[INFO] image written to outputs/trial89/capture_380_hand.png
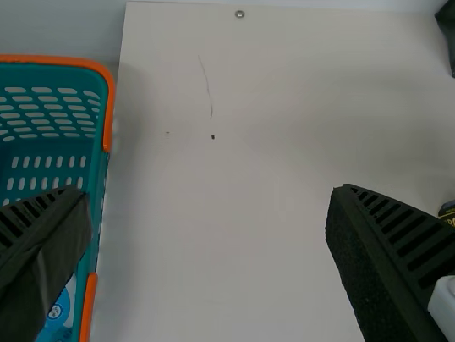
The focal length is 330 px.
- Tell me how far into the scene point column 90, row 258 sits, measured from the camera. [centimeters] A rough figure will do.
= 31
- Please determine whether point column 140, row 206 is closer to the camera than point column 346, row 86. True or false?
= true
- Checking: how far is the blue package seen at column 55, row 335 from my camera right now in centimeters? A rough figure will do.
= 42
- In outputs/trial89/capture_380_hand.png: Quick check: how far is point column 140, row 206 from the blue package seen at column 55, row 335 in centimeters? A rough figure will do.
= 20
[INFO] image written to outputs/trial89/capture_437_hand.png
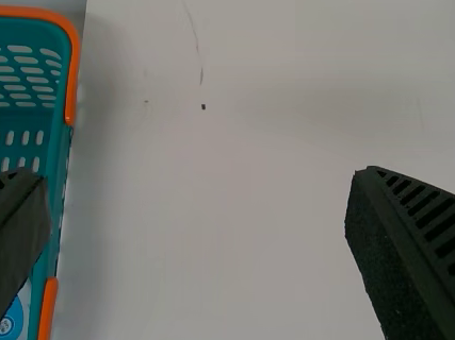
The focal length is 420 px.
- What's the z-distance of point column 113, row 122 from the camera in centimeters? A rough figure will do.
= 41
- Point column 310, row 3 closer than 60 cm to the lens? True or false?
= true
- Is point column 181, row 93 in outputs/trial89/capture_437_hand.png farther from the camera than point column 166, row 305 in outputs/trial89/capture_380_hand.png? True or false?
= true
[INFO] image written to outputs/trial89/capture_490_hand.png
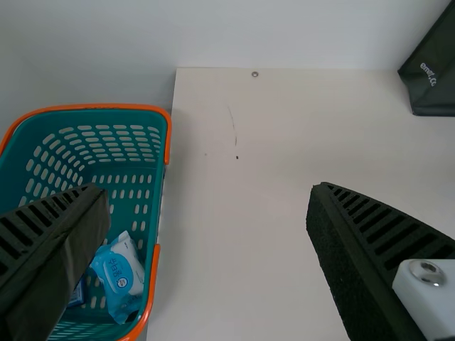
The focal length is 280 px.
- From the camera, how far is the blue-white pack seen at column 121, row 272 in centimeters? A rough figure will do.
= 49
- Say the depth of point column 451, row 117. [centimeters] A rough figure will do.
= 54
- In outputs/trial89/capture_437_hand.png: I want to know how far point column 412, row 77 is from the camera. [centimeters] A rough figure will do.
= 45
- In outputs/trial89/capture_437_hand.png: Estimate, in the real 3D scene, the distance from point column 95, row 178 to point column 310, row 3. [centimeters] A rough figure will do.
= 31
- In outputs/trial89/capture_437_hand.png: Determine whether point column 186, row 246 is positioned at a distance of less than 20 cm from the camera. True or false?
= false
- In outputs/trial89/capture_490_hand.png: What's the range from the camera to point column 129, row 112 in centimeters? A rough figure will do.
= 51
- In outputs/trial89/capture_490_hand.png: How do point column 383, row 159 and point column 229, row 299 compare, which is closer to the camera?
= point column 229, row 299
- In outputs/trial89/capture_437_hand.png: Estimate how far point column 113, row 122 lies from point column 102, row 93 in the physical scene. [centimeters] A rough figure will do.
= 4
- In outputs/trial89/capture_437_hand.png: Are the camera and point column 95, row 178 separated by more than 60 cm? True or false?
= false
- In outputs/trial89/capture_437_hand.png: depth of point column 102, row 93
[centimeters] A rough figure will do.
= 42
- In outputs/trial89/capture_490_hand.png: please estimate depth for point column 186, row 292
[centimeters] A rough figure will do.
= 40
